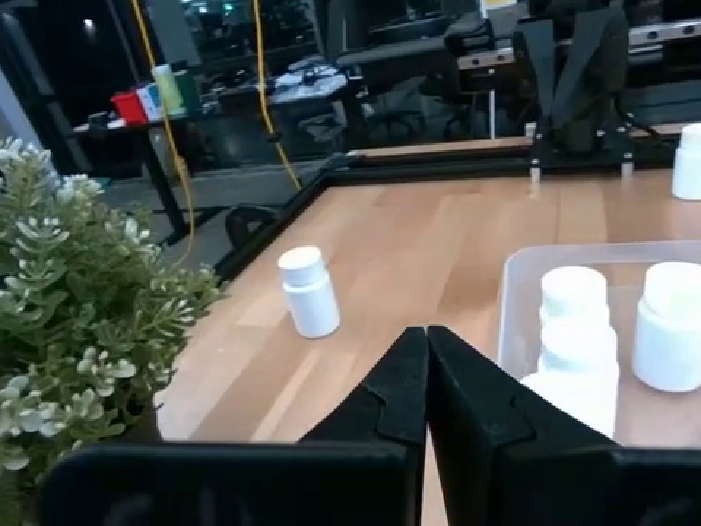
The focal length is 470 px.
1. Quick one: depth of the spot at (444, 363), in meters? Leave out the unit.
0.083
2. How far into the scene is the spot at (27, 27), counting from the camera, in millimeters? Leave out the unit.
3909
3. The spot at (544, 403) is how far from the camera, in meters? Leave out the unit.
0.067
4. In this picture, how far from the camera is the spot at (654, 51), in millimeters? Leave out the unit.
311
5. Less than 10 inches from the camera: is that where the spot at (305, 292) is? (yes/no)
No
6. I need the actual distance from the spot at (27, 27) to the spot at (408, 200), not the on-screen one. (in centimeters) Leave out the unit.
460.9
